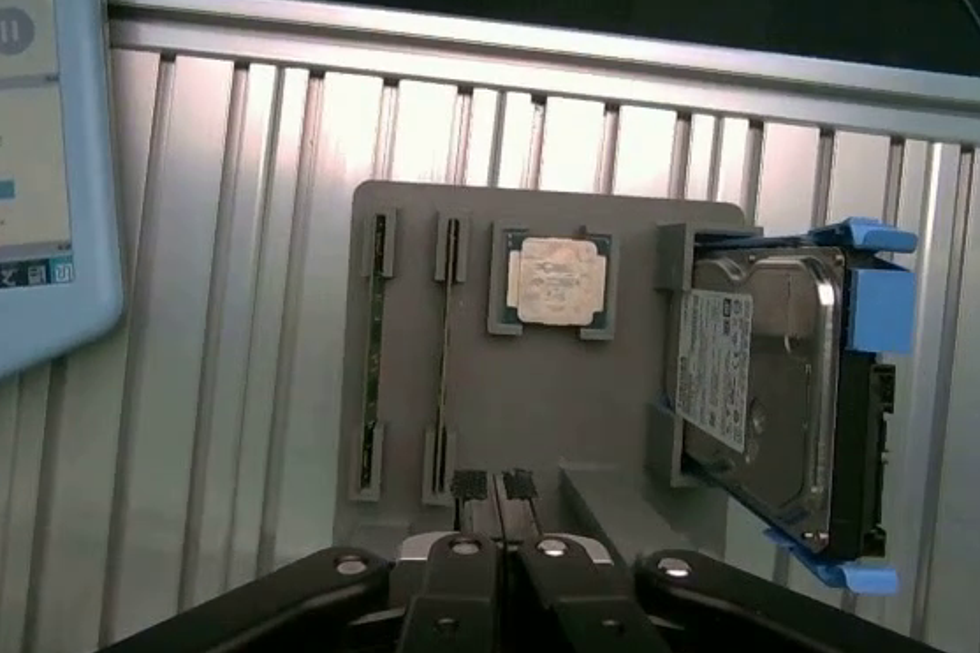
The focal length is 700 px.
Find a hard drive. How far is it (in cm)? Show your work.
Pixel: (783, 407)
Edge pixels: (774, 527), (791, 246)
Size in pixels = sqrt((791 - 774)**2 + (527 - 246)**2) = 282 px
Physical size ~ 10.1 cm
Distance from the camera = focal length * physical size / size in pixels = 700 * 10.1 / 282 = 25.1 cm
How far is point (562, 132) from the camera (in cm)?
37.2
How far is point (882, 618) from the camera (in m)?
0.376
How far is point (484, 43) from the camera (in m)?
0.370
